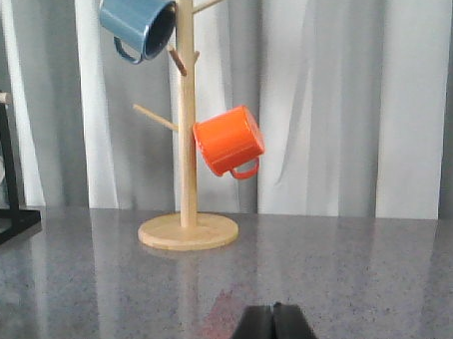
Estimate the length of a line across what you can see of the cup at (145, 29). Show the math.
Real size: about 7.7 cm
Opposite edges: (107, 29), (173, 29)
Size in the image = 173 - 107 = 66 px
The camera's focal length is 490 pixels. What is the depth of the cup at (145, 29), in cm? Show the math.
Distance from the camera = focal length * real size / size in the image = 490 * 7.7 / 66 = 57.2 cm
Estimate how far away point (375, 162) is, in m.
0.770
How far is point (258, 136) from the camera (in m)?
0.640
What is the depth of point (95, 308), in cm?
45.7
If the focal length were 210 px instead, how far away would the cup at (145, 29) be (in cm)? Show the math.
Distance from the camera = focal length * real size / size in the image = 210 * 7.7 / 66 = 24.5 cm
